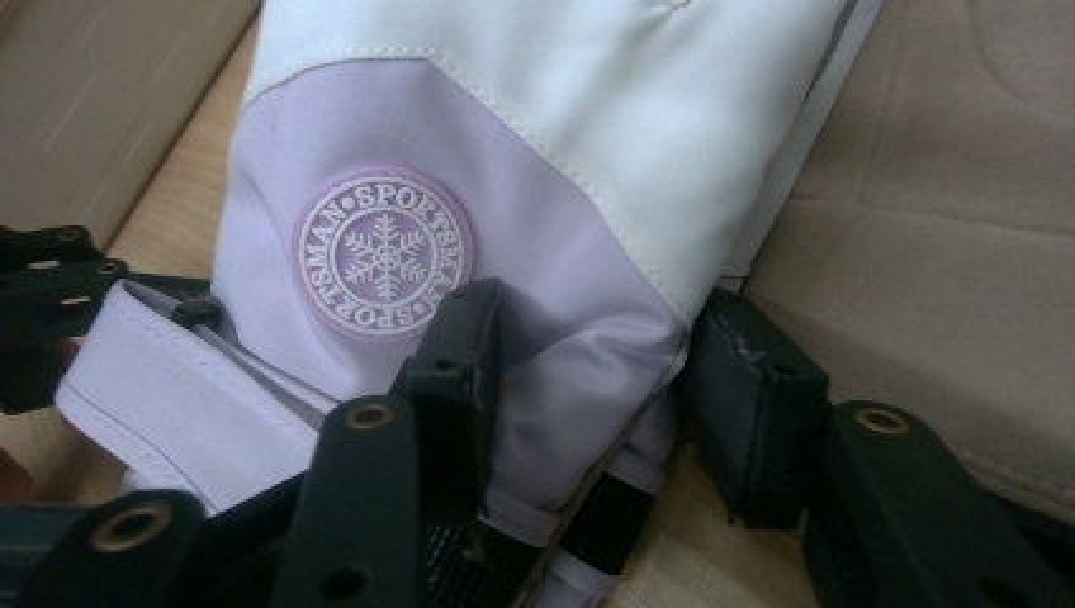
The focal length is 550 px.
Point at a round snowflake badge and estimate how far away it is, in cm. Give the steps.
Location: (381, 244)
Edges: (323, 315), (438, 187)
Apparent size = √((438 - 323)² + (315 - 187)²) = 172 px
Physical size ≈ 3.2 cm
Depth = focal length · physical size / apparent size = 550 · 3.2 / 172 = 10.2 cm
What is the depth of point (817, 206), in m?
0.12
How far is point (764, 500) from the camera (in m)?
0.07
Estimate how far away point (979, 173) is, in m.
0.10
